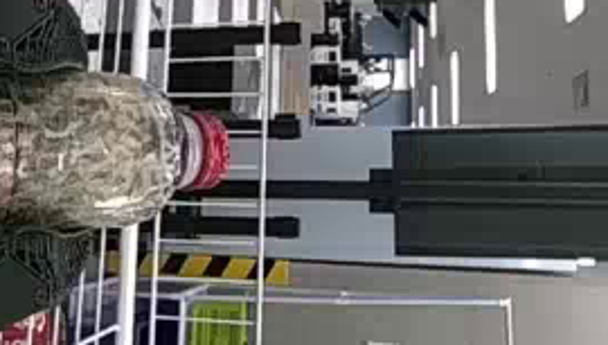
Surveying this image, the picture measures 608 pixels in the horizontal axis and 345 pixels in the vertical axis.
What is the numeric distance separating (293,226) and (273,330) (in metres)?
0.65

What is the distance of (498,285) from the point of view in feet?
6.18

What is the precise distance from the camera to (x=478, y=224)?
4.050ft

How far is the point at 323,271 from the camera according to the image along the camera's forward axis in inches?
77.30

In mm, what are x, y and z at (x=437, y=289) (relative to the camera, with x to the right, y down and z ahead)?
(495, 438, 1908)

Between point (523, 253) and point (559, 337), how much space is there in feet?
2.71

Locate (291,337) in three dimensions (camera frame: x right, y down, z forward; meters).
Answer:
(-0.054, 0.634, 1.919)

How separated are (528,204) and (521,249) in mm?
110

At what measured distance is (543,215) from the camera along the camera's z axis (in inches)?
48.09

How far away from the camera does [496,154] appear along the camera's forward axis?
49.36 inches

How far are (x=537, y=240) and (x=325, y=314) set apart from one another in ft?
2.99

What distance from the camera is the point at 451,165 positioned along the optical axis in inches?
49.65

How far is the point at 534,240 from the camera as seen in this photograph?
1.23 m

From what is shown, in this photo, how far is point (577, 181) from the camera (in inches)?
47.69

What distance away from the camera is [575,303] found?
1854 mm

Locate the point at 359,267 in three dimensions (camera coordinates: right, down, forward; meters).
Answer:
(0.207, 0.366, 1.946)

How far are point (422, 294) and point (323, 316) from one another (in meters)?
0.38

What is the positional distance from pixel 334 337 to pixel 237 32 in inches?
46.22
